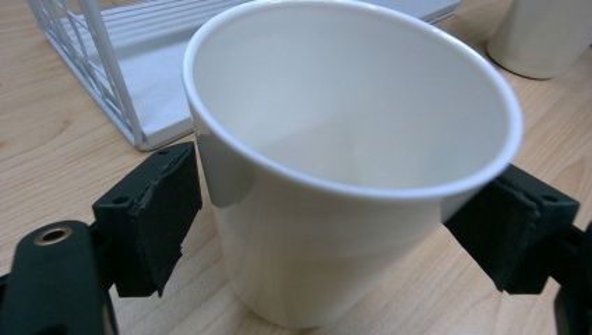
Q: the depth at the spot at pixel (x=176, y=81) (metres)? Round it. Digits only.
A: 0.21
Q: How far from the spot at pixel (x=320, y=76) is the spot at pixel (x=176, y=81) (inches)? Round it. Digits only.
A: 5
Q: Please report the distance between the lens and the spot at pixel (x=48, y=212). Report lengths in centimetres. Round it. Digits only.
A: 14
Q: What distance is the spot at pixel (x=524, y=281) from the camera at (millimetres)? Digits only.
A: 73
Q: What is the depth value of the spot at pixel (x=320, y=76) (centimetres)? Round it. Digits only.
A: 11
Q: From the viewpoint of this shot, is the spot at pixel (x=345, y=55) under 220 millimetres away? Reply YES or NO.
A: YES
